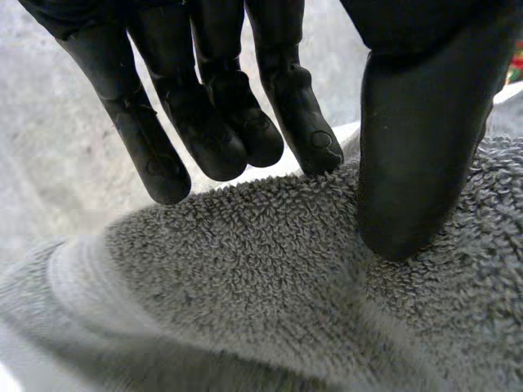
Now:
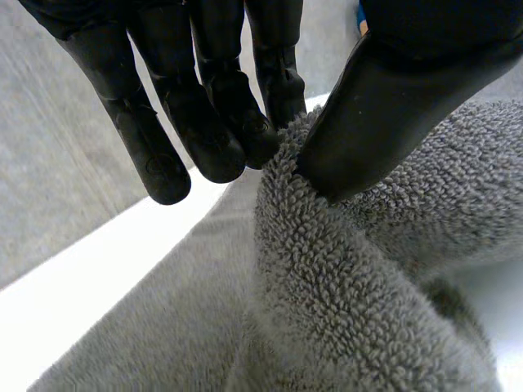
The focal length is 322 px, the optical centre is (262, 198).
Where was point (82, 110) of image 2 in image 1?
[40, 138]
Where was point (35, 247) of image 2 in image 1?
out of view
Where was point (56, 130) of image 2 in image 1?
[1, 161]
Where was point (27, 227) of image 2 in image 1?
out of view
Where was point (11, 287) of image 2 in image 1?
out of view
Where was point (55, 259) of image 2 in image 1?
out of view
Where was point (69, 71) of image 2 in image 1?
[27, 92]
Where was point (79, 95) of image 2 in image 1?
[38, 120]
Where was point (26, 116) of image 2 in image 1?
out of view
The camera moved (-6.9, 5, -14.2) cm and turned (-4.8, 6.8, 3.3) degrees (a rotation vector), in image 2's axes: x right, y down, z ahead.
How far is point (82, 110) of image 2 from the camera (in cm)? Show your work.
Same point in image 1: (40, 138)
Lens distortion: small
Without the rotation = (40, 138) rotated by (4.8, -6.8, -3.3) degrees = (-31, 118)
Disparity in x = -31 − 82 = -113 px
Pixels from centre = -31 − 262 = -293 px
Depth = (focal length × move right − pixels from centre × move ahead) / disparity = (322 × (-6.9) − (-293) × (-14.2)) / (-113) = (-2221.8 − 4160.6) / (-113) = -6382.4 / (-113) = 56.5 cm
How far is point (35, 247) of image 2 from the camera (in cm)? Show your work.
Same point in image 1: out of view, so can't triangulate
Estimated depth ≈ 50.3 cm
